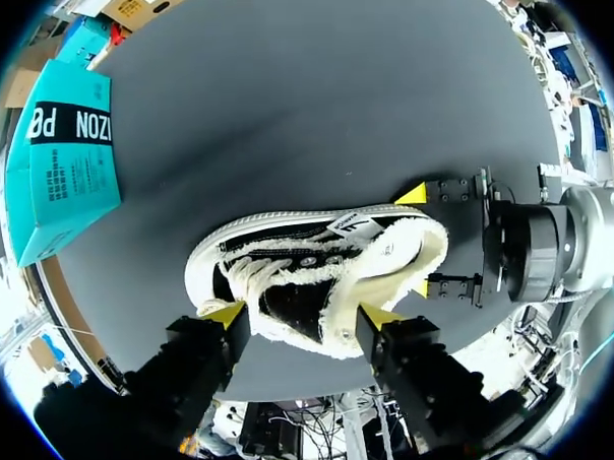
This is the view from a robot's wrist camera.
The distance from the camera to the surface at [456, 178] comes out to 0.207 m.
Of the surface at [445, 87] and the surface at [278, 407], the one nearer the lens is the surface at [445, 87].
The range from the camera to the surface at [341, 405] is 0.856 m.
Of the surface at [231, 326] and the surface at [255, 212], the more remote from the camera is the surface at [255, 212].
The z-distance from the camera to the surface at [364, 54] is 0.177 m.
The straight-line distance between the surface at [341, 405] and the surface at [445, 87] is 1.307 m.
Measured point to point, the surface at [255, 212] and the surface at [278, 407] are 1.320 m apart.
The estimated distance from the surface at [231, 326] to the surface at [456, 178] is 0.267 m.
